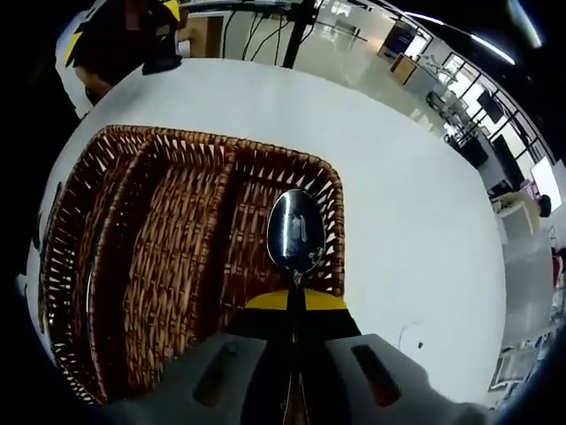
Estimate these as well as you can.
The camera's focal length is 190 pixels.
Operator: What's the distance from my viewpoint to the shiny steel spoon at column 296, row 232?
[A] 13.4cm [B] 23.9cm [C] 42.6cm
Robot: A
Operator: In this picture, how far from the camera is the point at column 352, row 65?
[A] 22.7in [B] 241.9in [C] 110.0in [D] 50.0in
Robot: C
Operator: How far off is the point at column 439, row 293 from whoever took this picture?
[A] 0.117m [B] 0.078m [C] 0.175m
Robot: C
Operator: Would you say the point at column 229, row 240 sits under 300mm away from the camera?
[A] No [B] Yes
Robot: B
